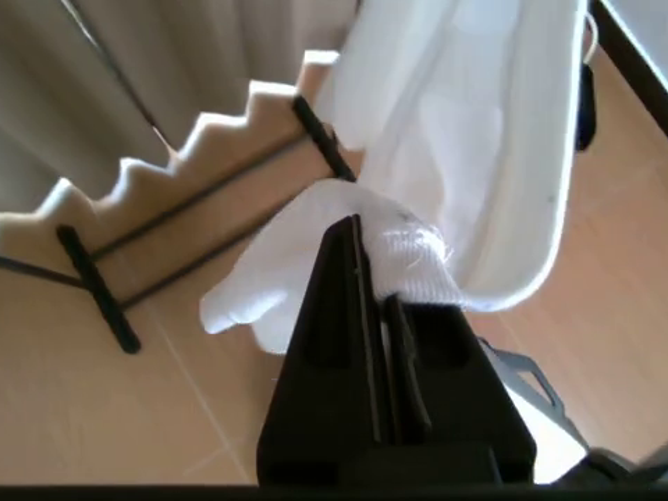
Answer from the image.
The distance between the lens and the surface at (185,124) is 1235 mm.
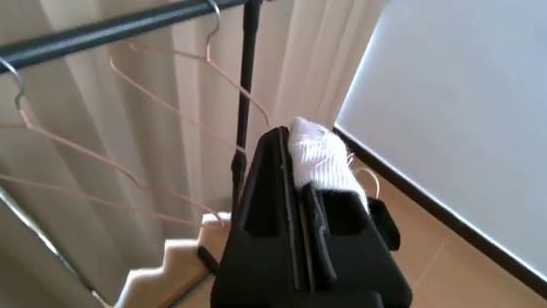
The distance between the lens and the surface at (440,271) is 1510 mm.
